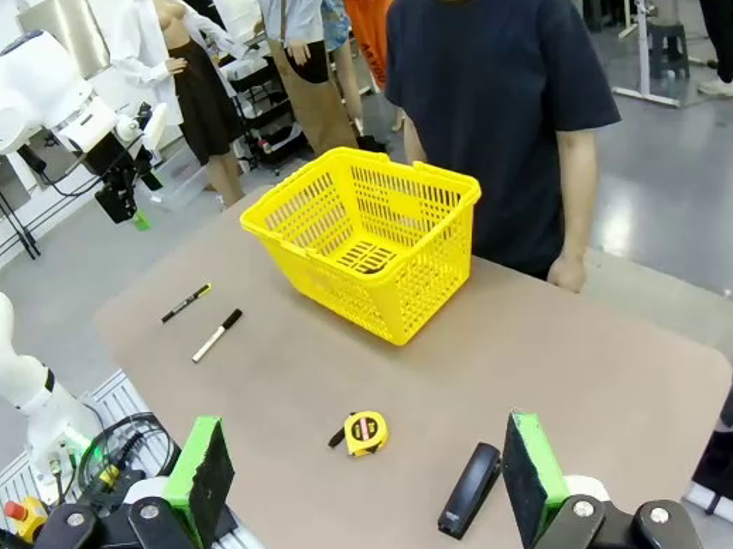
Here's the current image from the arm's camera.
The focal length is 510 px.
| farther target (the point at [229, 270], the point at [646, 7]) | point at [646, 7] |
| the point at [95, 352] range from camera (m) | 2.467 |
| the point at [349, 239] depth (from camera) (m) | 1.033 |
